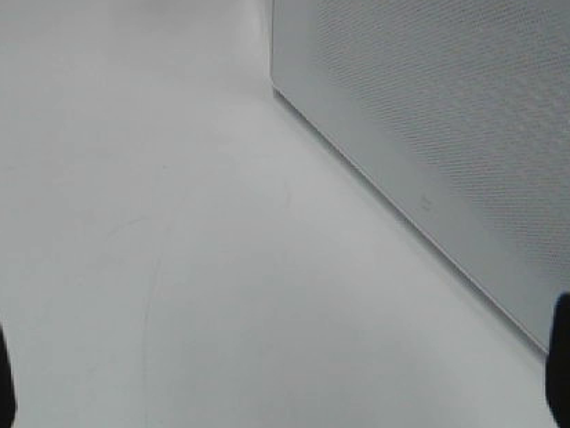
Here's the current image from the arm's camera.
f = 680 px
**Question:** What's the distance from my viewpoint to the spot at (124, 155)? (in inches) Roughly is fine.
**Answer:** It's roughly 20 in from the lens.

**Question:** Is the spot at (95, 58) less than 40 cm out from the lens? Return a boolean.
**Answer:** False

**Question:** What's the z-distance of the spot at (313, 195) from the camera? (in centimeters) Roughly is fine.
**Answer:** About 48 cm from the camera.

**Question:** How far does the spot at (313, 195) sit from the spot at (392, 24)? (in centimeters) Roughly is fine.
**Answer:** Estimated: 14 cm.

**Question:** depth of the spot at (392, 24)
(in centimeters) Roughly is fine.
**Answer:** 39 cm or so.

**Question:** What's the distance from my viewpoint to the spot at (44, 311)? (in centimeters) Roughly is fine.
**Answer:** About 42 cm from the camera.

